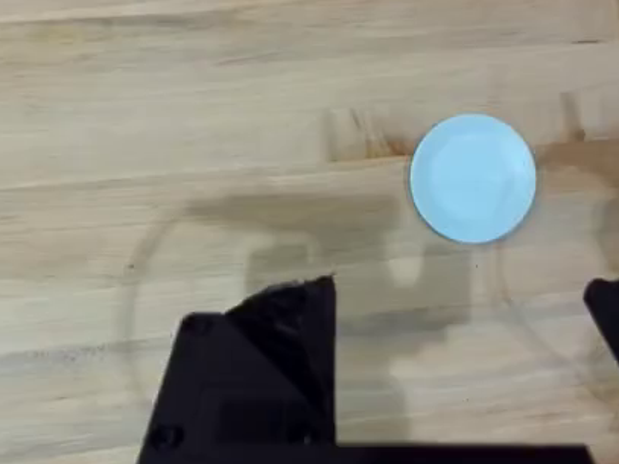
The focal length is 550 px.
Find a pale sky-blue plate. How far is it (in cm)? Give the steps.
Position in the image: (473, 168)
Edges: (427, 133), (518, 223)
Span in the image = sqrt((518 - 427)**2 + (223 - 133)**2) = 128 px
Actual span ~ 11.5 cm
Depth = focal length * actual span / span in the image = 550 * 11.5 / 128 = 49.4 cm
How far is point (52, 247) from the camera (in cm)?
46.8
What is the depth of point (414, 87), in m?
0.49
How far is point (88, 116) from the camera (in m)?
0.47
